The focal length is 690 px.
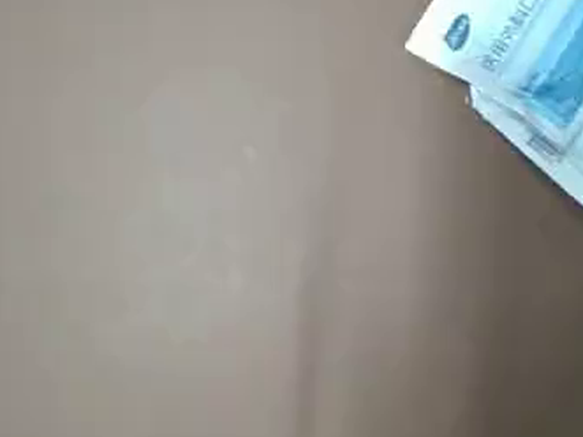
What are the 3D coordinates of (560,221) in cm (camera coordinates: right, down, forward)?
(22.4, 0.2, 54.6)

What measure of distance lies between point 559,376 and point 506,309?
0.083 m

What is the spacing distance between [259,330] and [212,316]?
4.2 cm

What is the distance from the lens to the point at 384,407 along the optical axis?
1.985 feet

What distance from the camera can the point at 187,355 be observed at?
610 millimetres

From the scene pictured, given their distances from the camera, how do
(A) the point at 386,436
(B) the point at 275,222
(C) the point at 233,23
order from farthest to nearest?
(A) the point at 386,436 → (B) the point at 275,222 → (C) the point at 233,23

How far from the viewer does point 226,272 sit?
58.8cm

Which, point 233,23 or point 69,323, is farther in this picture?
point 69,323

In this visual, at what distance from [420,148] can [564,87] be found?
12.0cm

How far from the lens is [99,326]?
612 mm

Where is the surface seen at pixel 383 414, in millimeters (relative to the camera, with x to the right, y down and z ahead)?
(83, 178, 607)

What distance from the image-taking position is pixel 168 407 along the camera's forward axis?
0.626m

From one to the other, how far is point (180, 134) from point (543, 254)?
314 millimetres

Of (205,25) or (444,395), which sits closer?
(205,25)

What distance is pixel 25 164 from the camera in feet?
1.911

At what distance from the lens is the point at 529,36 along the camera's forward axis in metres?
0.496

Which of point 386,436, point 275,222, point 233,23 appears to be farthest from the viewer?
point 386,436

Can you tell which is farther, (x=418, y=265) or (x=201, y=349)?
(x=201, y=349)

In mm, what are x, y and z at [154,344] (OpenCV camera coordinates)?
(-118, 110, 611)

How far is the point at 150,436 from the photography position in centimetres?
63.5

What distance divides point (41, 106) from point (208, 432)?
1.025 feet

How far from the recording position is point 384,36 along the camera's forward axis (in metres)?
0.526

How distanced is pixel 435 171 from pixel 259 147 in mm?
143
